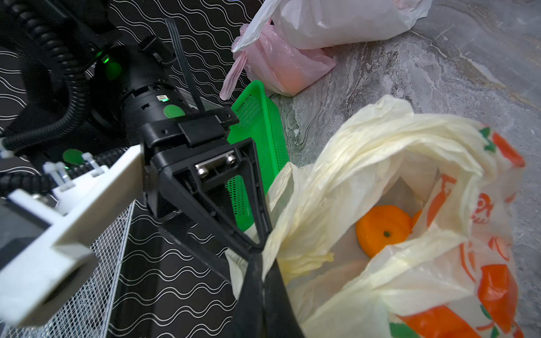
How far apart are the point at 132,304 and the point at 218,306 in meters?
0.204

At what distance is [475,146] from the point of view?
10.7cm

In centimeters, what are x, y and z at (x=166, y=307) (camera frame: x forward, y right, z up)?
(44.9, -23.6, -32.8)

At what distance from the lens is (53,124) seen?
0.481 feet

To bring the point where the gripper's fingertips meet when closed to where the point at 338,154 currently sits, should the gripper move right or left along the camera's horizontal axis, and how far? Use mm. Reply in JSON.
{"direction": "right", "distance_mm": 43}

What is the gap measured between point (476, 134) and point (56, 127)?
0.932 feet

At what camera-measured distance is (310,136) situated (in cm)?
45.7

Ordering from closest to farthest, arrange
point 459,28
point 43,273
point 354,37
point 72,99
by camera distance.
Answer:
point 43,273, point 72,99, point 459,28, point 354,37

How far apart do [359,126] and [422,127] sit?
0.033 metres

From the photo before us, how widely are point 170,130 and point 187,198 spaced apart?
41mm

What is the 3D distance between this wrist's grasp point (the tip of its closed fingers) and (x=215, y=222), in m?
0.036

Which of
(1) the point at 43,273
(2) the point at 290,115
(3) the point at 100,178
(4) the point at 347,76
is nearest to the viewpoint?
(1) the point at 43,273

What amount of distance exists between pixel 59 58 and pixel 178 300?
527 millimetres

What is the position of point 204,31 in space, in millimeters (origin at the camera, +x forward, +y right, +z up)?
(600, -197, 380)

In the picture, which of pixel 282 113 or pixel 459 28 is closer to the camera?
pixel 459 28

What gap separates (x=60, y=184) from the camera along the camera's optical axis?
113mm

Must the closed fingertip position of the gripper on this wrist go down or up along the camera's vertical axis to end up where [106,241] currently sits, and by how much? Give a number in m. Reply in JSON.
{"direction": "down", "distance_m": 0.083}

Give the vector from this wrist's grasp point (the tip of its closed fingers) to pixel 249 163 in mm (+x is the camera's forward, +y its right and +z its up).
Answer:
(34, -12, 48)

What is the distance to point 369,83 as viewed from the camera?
368mm

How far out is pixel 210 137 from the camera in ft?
0.405

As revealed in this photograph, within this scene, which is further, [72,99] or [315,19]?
[315,19]

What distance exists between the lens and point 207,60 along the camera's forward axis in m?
0.679

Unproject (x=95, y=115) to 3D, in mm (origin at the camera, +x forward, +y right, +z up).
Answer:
(156, -141, 34)

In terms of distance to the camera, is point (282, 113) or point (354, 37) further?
point (282, 113)

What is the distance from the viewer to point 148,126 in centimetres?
10.9

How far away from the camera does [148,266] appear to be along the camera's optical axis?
18.33 inches

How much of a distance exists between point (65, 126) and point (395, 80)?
0.438m
